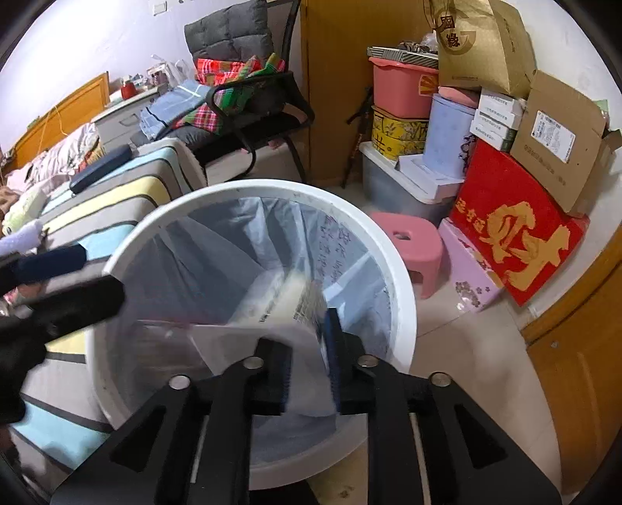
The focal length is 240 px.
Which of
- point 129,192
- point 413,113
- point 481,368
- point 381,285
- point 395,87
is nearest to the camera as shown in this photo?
point 381,285

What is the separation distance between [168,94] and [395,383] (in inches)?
40.28

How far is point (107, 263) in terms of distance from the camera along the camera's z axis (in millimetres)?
154

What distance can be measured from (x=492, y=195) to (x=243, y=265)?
644 mm

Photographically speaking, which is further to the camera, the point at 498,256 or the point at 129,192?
the point at 498,256

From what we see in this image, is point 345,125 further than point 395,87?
Yes

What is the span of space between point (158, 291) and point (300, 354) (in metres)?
0.167

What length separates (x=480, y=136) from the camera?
1.470 ft

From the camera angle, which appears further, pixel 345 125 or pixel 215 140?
pixel 345 125

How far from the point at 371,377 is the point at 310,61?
88.2 centimetres

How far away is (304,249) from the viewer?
0.245m

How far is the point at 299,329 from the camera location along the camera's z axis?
0.092 m

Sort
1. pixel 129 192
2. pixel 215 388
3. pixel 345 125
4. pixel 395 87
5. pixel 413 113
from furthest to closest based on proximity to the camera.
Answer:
pixel 345 125 > pixel 413 113 > pixel 395 87 > pixel 129 192 > pixel 215 388

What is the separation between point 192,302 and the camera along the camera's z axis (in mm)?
228

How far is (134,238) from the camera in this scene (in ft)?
0.567

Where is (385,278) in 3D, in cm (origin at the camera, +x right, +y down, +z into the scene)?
(5.5, 1.4, 15.5)

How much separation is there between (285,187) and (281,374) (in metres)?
0.172

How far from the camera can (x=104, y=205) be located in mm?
235

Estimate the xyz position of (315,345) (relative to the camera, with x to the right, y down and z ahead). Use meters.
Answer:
(0.004, 0.036, 0.094)

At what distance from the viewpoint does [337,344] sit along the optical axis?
0.088 m

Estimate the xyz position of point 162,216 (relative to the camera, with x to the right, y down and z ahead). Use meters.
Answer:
(-0.131, -0.038, 0.191)

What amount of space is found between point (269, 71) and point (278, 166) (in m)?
0.700

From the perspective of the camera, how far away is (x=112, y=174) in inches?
11.67
